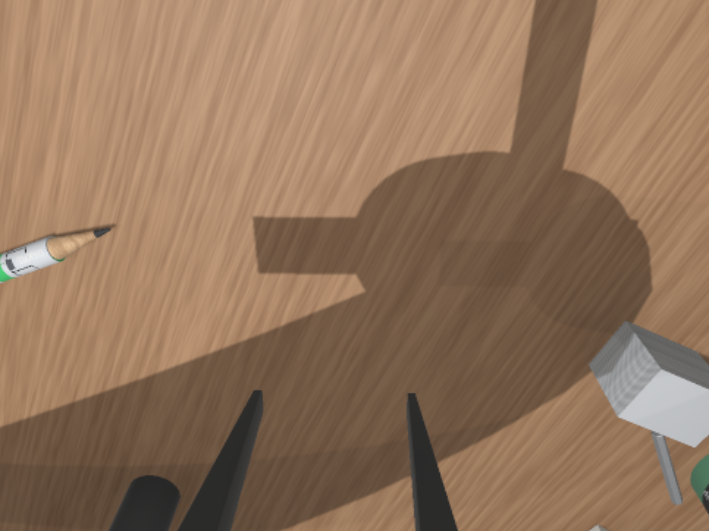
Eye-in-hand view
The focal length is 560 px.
Please tell me the depth of the block at (661, 385) as seen from the camera. Roughly is fine. -> The estimated depth of the block at (661, 385) from the camera is 270 mm.
Please tell me the depth of the spot at pixel (241, 238) as seen from the camera. Roughly is fine. -> The distance from the camera to the spot at pixel (241, 238) comes out to 286 mm.
In this picture, how far from the camera is the marker at (33, 257)? Roughly is fine. -> From where the picture was taken, the marker at (33, 257) is about 278 mm away.
How far is the marker at (33, 257) to the block at (661, 385)? Roughly is fine. -> The 3D distance between the marker at (33, 257) and the block at (661, 385) comes to 317 mm.
Estimate the distance from the camera to the spot at pixel (617, 213). Roughly is fine. -> The distance between the lens and the spot at pixel (617, 213) is 275 mm.
Distance, the spot at pixel (241, 238) to the spot at pixel (617, 213)? Roughly is fine. -> From the spot at pixel (241, 238) to the spot at pixel (617, 213) it is 189 mm.
